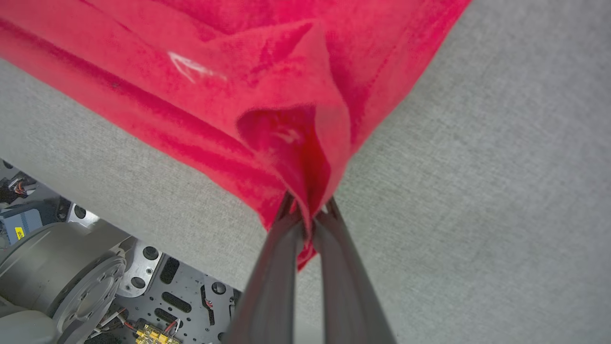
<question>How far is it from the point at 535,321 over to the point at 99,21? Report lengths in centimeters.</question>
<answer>29.5</answer>
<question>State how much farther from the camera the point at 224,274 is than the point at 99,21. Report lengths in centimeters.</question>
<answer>4.3</answer>
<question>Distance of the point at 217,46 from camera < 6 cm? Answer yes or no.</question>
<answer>No.</answer>
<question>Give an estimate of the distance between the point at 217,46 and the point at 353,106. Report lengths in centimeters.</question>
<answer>6.5</answer>
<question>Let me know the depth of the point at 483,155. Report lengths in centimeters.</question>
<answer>11.1</answer>
